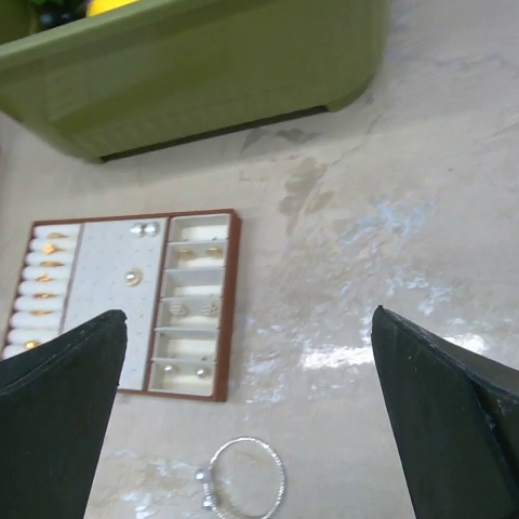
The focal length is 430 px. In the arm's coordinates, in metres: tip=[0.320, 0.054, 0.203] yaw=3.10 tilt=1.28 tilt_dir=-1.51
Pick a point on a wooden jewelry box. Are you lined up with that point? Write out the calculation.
Wooden jewelry box: at (163, 269)
Where the gripper would land if lowered straight down: (329, 380)
Error right in the image ≈ -0.128 m
Error up in the image ≈ 0.093 m
Image right, in the arm's axes = (cos(yaw), sin(yaw)) = (cos(3.10), sin(3.10)) = (-0.999, 0.042)
Image up, in the arm's axes = (-sin(yaw), cos(yaw)) = (-0.042, -0.999)
Move = error right * image right + error up * image up = -0.128 * (-0.999, 0.042) + 0.093 * (-0.042, -0.999) = (0.124, -0.098) m
Goal = tip + move = (0.320, 0.054) + (0.124, -0.098) = (0.444, -0.044) m
Length of the move = sqrt(0.124^2 + (-0.098)^2) = 0.158 m
Lined up (within 0.02 m)? 0.158 >= 0.02, so no
